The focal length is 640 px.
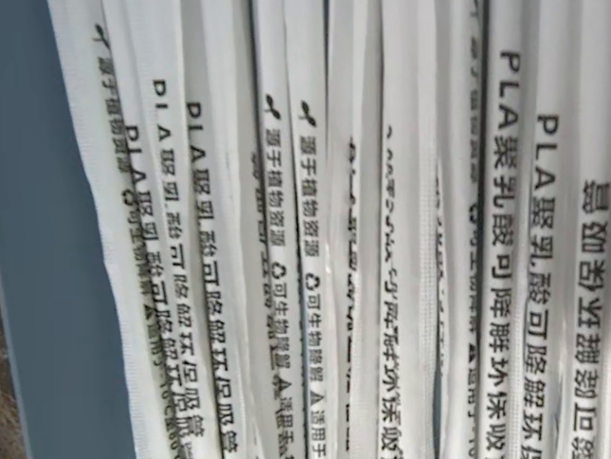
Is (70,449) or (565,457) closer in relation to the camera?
(565,457)

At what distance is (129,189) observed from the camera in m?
0.187

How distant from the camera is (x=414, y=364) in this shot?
152 mm

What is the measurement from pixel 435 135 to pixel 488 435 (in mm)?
67

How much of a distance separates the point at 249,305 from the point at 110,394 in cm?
4.9

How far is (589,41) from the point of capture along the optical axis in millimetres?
125

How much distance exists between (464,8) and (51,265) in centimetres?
11.9

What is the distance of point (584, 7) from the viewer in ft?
0.412

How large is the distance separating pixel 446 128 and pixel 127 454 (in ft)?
0.413

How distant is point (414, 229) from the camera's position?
0.489 ft

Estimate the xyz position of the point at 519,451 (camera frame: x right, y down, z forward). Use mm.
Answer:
(52, 50, 143)

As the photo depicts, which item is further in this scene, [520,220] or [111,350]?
[111,350]

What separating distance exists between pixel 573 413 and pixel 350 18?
98mm

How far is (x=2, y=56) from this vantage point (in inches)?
7.10

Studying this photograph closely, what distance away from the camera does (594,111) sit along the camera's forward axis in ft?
0.412

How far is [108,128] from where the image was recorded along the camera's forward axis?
0.185 m

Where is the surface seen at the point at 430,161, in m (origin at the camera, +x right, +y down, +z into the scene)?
(0.029, -0.014, 0.145)

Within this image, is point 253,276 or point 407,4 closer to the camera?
point 407,4

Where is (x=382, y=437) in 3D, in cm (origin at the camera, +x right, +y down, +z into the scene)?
(2.0, 5.0, 16.1)

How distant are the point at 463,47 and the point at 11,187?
0.114 m

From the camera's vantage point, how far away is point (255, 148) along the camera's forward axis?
0.565ft
